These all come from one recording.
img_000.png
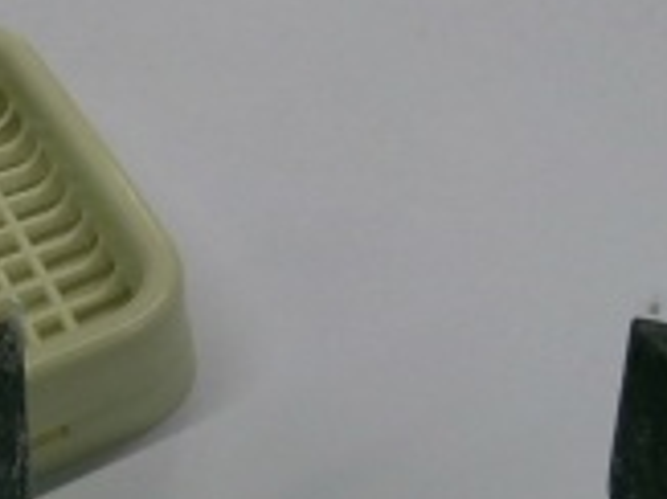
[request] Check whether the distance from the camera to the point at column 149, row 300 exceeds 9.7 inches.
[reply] No
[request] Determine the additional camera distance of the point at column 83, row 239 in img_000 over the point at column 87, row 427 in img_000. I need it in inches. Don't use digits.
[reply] One inch
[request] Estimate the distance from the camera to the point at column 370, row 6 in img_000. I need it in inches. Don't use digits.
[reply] Thirteen inches
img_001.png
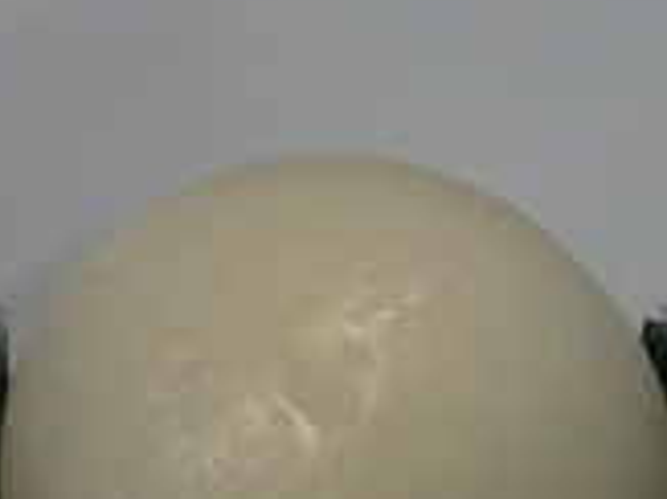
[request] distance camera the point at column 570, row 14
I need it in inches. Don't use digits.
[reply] Six inches
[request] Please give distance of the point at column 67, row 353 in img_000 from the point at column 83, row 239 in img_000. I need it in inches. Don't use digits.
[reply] Two inches
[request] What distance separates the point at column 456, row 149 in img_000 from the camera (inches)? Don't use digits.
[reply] Eleven inches
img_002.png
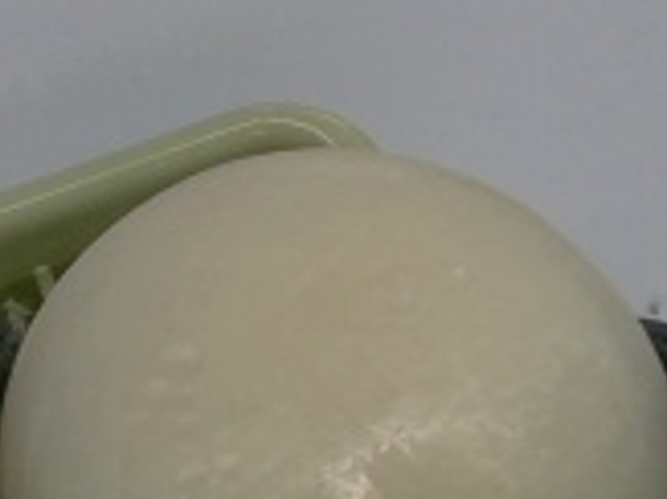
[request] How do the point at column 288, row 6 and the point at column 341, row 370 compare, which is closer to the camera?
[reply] The point at column 341, row 370
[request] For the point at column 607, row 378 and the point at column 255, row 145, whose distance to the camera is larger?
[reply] The point at column 255, row 145
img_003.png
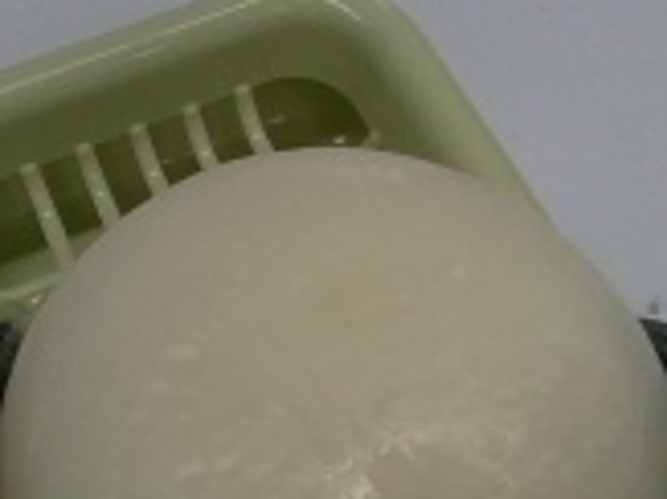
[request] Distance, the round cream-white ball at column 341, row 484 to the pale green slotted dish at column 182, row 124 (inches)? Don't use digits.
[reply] Three inches
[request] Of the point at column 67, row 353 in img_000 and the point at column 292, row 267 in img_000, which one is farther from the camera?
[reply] The point at column 292, row 267 in img_000
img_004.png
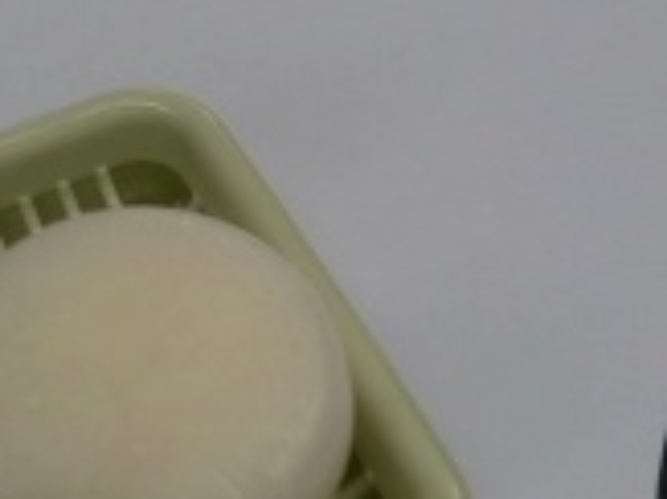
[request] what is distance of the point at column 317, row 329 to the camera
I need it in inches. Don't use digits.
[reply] Six inches
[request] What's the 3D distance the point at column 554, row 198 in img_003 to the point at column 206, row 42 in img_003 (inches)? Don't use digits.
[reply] Three inches
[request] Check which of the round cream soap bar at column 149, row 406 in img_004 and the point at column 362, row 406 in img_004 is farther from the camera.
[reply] The point at column 362, row 406 in img_004
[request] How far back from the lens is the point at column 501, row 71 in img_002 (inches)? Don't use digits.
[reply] Eight inches
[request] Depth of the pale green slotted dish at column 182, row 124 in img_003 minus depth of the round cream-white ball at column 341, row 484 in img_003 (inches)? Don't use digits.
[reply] Three inches
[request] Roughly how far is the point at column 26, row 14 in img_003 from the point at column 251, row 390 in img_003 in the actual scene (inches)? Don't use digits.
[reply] Five inches
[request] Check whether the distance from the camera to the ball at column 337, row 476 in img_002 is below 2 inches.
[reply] No
